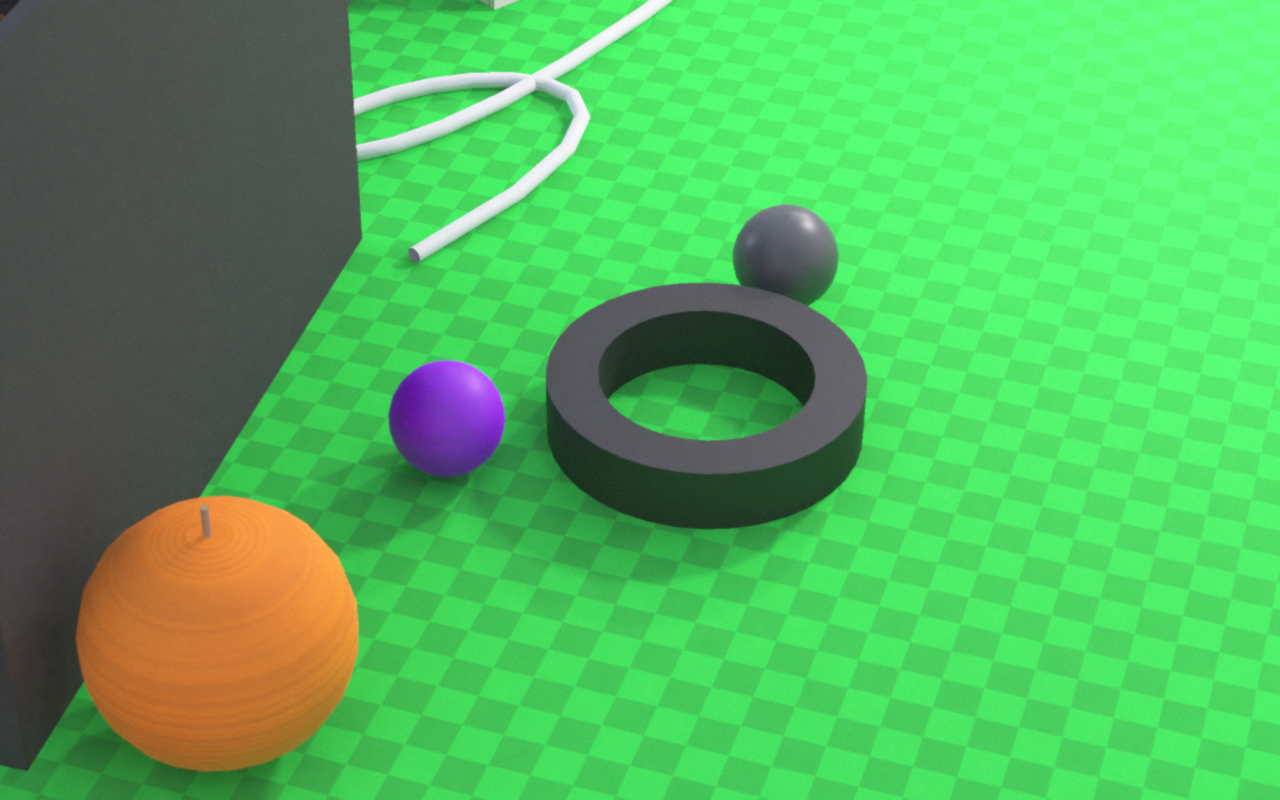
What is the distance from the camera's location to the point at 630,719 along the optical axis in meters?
0.784

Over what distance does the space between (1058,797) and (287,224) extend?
343 millimetres

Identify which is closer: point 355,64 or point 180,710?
point 180,710

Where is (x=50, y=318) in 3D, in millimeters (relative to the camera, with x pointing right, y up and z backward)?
(-168, 23, -726)

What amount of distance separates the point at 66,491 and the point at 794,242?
0.300 m

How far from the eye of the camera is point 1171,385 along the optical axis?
0.925 metres

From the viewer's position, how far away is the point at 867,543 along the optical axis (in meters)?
0.852

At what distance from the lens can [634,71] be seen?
43.40 inches

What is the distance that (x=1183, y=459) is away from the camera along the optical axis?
0.891 meters

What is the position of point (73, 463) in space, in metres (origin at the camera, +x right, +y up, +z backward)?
(-0.169, -0.019, -0.759)

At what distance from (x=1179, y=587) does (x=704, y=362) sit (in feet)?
0.642

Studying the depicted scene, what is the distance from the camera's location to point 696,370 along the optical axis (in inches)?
36.57

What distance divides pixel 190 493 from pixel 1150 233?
395 millimetres

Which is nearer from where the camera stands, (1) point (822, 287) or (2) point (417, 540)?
(2) point (417, 540)

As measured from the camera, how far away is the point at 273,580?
72.7 cm

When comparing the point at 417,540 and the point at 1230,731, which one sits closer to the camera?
the point at 1230,731

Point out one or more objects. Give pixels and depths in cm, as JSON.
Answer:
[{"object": "ball", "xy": [786, 253], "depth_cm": 93.3}]

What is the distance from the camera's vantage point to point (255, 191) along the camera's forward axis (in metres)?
0.871
